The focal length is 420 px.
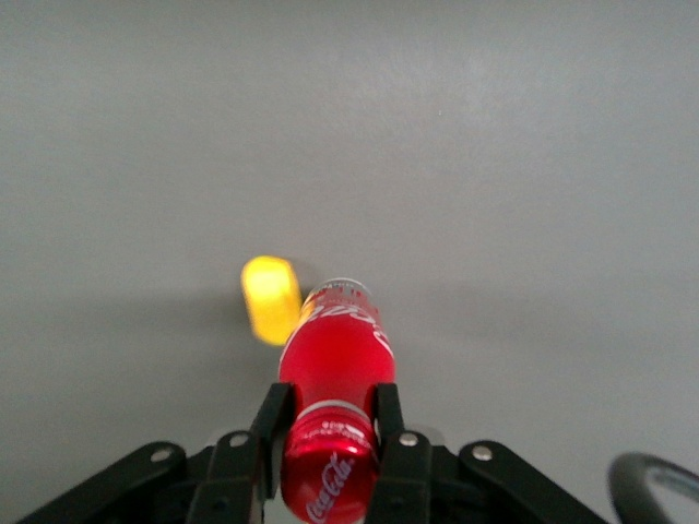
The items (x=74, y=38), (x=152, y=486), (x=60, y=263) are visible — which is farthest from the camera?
(x=60, y=263)

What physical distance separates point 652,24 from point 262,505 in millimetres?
457

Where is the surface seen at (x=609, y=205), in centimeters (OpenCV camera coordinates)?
(23.6, -5.3, 38.6)

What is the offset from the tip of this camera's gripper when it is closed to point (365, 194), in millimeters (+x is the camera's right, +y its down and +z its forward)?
(19, -114, 219)

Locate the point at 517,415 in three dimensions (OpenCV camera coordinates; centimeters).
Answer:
(16.5, 15.5, 42.4)

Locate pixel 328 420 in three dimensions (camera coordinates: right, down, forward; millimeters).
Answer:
(-7, 42, 110)

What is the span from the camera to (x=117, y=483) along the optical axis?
92 mm

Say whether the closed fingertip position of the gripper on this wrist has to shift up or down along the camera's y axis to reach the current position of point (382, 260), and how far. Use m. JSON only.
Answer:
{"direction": "up", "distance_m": 0.055}

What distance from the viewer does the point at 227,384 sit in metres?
0.402

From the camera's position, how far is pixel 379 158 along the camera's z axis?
1.210 feet

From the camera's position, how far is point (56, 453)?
0.405 m

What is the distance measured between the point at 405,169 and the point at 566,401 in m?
0.285

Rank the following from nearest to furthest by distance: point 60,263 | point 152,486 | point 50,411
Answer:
point 152,486 → point 60,263 → point 50,411

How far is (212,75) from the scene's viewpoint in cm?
35.0

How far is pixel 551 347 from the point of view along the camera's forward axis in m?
0.412

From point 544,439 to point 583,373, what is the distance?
0.261 feet

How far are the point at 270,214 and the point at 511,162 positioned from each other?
220 mm

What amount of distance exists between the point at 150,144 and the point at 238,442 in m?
0.324

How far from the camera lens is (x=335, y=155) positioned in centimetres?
36.7

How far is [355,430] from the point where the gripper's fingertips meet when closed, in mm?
49

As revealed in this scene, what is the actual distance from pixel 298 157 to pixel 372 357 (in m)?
0.253

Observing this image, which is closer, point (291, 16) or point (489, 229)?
point (291, 16)

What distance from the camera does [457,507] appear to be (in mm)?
97

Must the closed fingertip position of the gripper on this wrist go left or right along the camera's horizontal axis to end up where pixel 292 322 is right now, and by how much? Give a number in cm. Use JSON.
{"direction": "left", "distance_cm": 4.2}

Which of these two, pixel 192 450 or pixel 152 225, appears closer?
pixel 152 225

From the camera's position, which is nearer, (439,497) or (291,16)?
(439,497)

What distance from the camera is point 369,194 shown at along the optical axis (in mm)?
374
